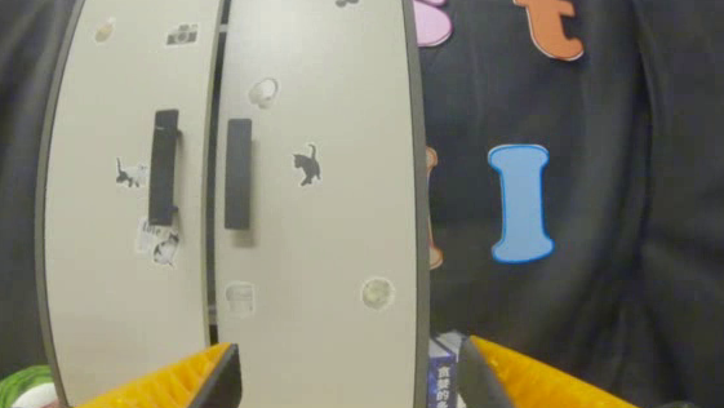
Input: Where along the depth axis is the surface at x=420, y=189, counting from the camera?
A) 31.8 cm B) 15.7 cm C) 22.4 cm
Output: C
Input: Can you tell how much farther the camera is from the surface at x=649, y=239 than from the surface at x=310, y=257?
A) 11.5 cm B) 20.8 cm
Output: B
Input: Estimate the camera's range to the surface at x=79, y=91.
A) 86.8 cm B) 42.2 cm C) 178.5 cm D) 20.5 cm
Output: D
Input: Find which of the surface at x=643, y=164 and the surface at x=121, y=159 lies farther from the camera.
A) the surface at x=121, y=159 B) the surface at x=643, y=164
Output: B
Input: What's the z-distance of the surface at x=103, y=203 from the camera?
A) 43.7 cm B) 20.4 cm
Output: B
